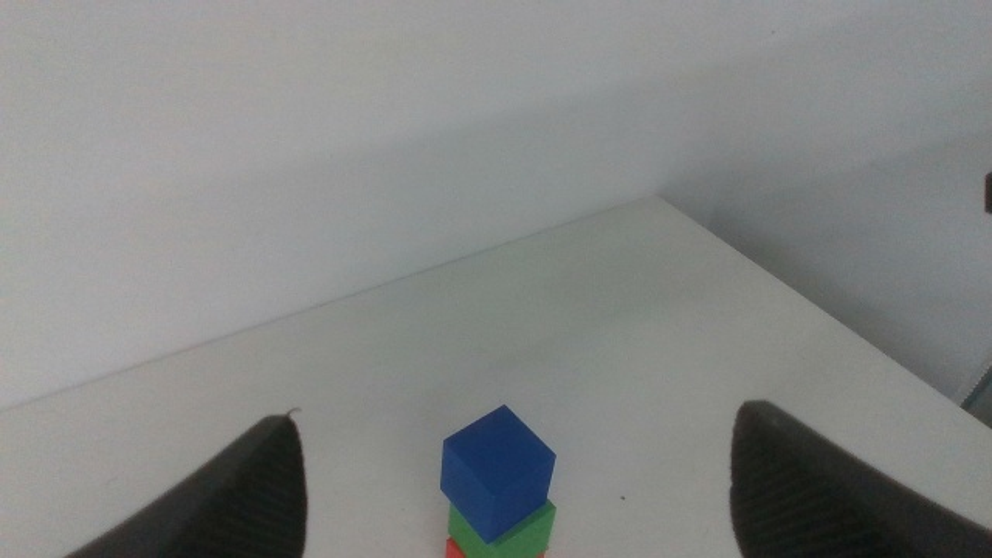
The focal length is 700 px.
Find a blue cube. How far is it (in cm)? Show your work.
Position in the image: (498, 459)
Opposite edges: (453, 505), (537, 438)
Size in pixels = sqrt((537 - 453)**2 + (505 - 438)**2) = 107 px
True size ~ 7.2 cm
Depth = focal length * true size / size in pixels = 700 * 7.2 / 107 = 47.1 cm
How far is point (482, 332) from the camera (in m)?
0.75
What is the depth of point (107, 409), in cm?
62.2
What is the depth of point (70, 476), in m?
0.56
